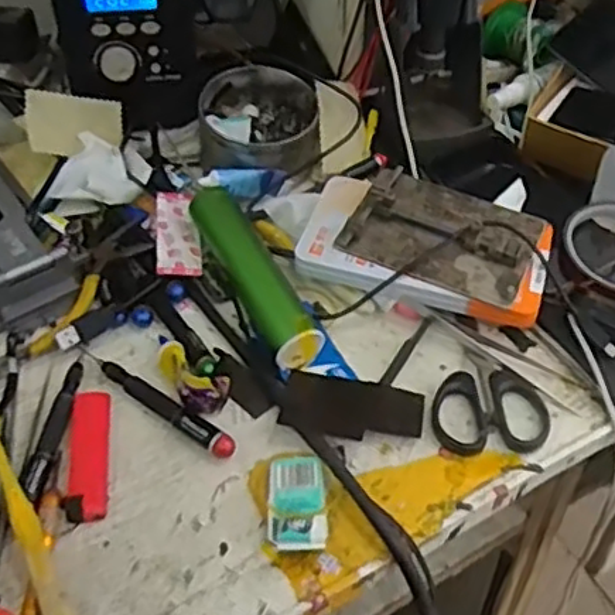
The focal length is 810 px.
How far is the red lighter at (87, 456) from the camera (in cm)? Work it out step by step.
Edges: (91, 390), (85, 523)
Actual size parallel to the image plane ≈ 7.6 cm
Apparent size = √((91 − 85)² + (523 − 390)²) = 133 px
Depth = focal length × actual size / apparent size = 810 × 7.6 / 133 = 46.3 cm
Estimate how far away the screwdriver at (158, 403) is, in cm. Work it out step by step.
Edges: (99, 359), (233, 453)
Actual size parallel to the image plane ≈ 9.8 cm
Apparent size = √((233 − 99)² + (453 − 359)²) = 164 px
Depth = focal length × actual size / apparent size = 810 × 9.8 / 164 = 48.4 cm
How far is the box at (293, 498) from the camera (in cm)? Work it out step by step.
Edges: (296, 455), (296, 552)
Actual size parallel to the image plane ≈ 5.4 cm
Apparent size = 552 − 455 = 97 px
Depth = focal length × actual size / apparent size = 810 × 5.4 / 97 = 45.1 cm
